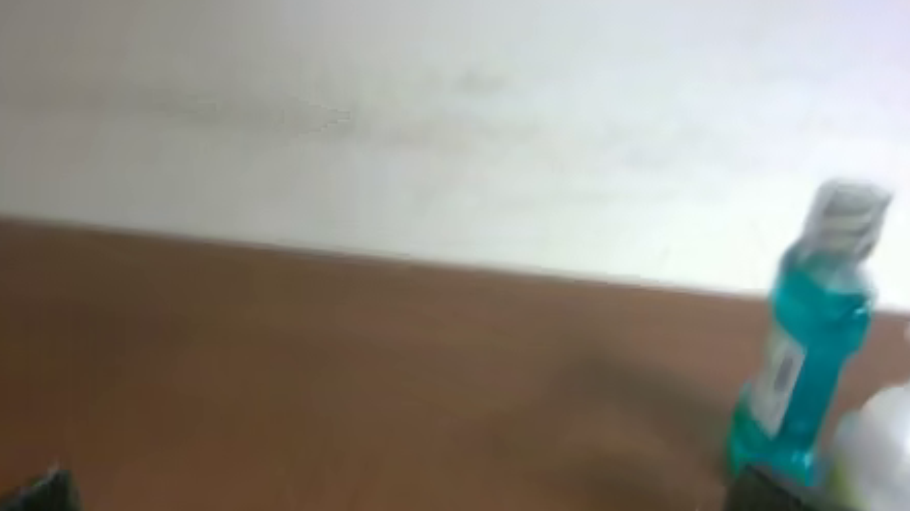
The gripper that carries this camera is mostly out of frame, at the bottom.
what sideways move puts the gripper in line with the teal bottle at (801, 357)?
=> 20.4 cm to the right, roughly.
Quick one: depth of the teal bottle at (801, 357)?
=> Roughly 34.5 cm from the viewpoint.
